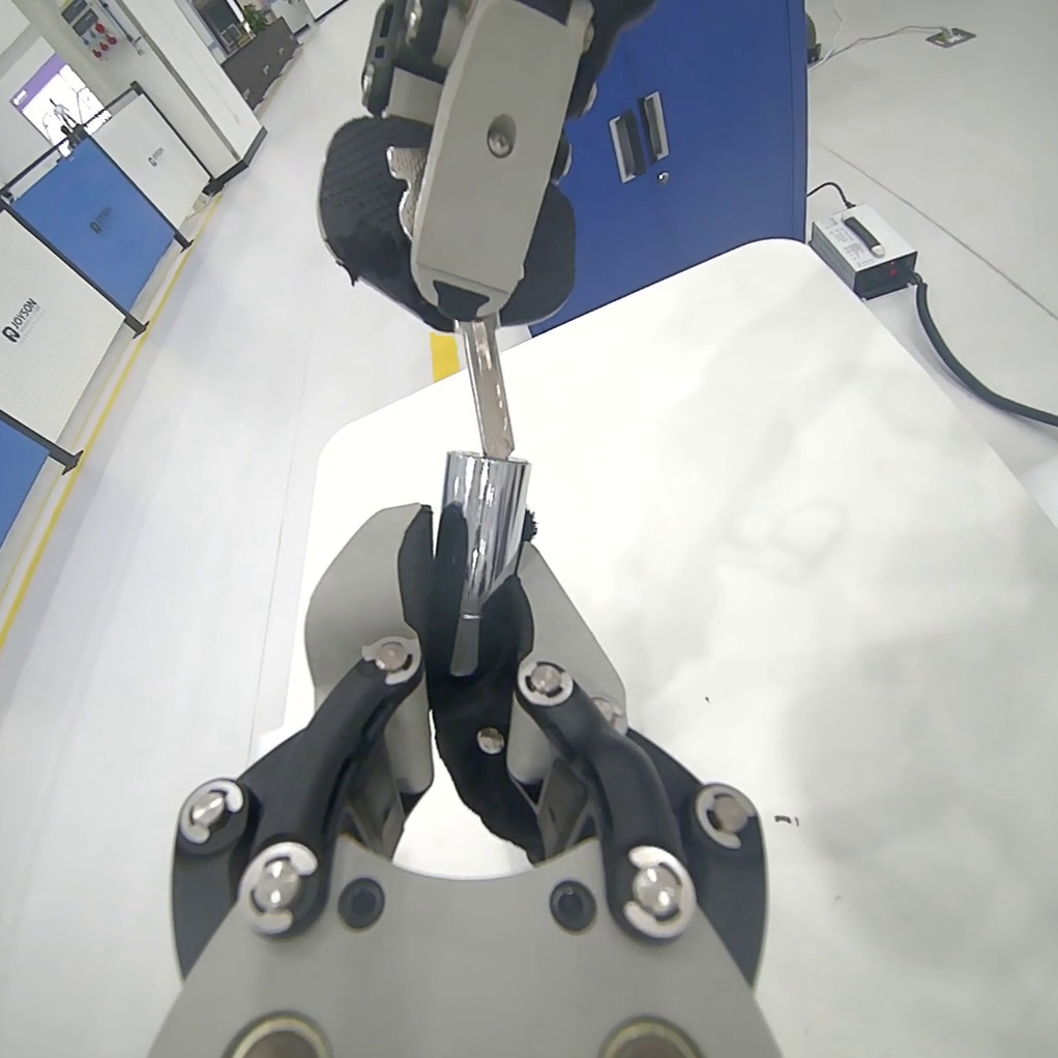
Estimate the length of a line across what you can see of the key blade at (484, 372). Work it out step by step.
True size ≈ 3.0 cm
Opposite edges: (477, 323), (498, 459)
Size in the image = √((498 - 477)² + (459 - 323)²) = 138 px
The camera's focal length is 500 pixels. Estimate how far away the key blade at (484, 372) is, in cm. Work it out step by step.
Distance from the camera = focal length × true size / size in the image = 500 × 3.0 / 138 = 10.9 cm
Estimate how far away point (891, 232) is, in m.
1.079
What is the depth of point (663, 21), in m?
0.723
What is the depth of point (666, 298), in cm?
52.3
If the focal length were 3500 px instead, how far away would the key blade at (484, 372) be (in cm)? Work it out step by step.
Distance from the camera = focal length × true size / size in the image = 3500 × 3.0 / 138 = 76.1 cm
